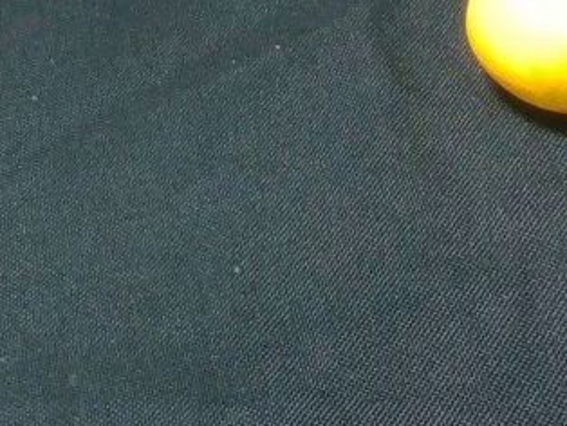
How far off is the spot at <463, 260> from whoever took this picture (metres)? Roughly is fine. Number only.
0.42
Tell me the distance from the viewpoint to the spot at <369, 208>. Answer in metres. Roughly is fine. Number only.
0.44
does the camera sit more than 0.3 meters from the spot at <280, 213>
yes
